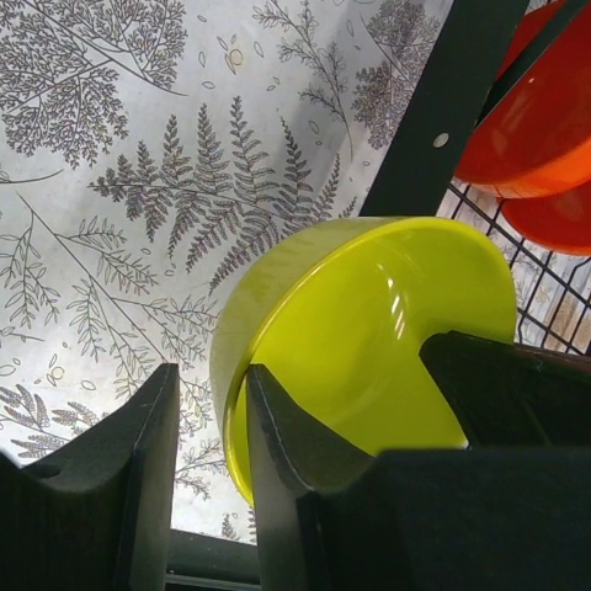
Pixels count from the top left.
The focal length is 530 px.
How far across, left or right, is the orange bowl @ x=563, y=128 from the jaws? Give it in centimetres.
Roughly 18 centimetres to the right for the orange bowl @ x=563, y=128.
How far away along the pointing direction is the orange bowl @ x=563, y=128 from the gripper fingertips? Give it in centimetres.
Around 17 centimetres forward.
